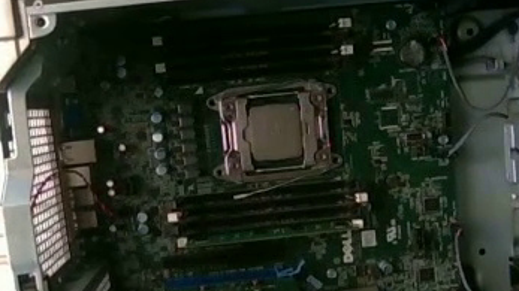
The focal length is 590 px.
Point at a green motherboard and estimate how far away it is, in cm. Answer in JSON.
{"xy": [266, 193], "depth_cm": 47.4}
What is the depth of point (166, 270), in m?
0.479
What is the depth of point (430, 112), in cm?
47.5
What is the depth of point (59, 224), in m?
0.404
